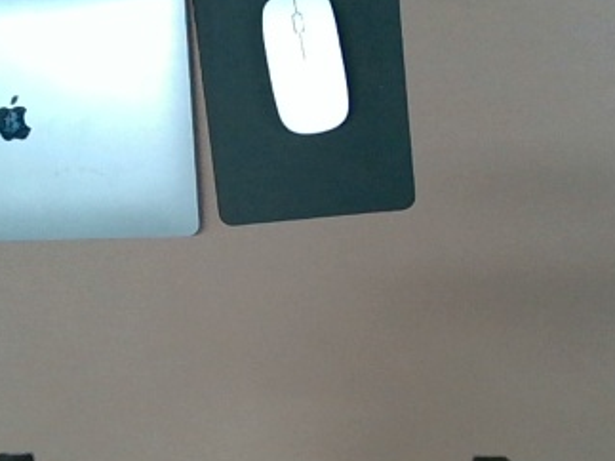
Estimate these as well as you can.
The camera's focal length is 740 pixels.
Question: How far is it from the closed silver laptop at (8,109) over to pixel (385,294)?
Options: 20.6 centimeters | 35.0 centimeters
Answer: 35.0 centimeters

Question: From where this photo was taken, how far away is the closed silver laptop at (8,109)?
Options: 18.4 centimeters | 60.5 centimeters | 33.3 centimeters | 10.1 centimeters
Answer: 60.5 centimeters

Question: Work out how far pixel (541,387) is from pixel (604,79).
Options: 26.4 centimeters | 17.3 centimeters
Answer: 26.4 centimeters

